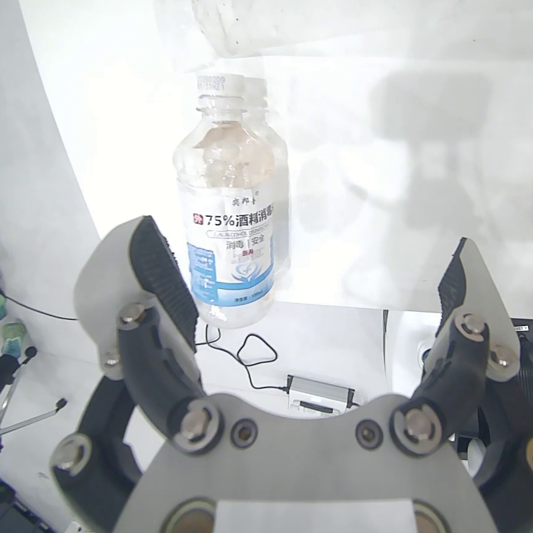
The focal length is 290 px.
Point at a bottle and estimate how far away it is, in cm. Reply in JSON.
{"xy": [223, 164], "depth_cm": 18.1}
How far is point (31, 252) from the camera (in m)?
1.253
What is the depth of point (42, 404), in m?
1.906
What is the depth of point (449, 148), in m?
0.197
